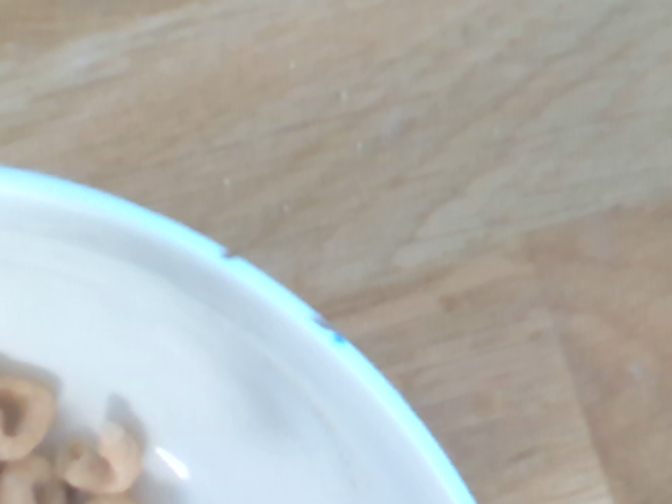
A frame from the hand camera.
In the real scene, pixel (607, 204) and pixel (284, 101) are separated by 5.3 cm, point to point.
In the real scene, pixel (617, 105) and pixel (549, 465) are separated by 5.7 cm, point to point.
In the real scene, pixel (440, 266) and pixel (377, 9) are separated by 4.2 cm, point to point.
Seen from the camera, pixel (440, 266) lies at a depth of 19.8 cm.
From where the picture was taken, pixel (607, 204) is about 20.0 cm away.
The camera sees pixel (549, 465) at a depth of 19.8 cm.
In camera coordinates, pixel (617, 105) has a depth of 20.1 cm.
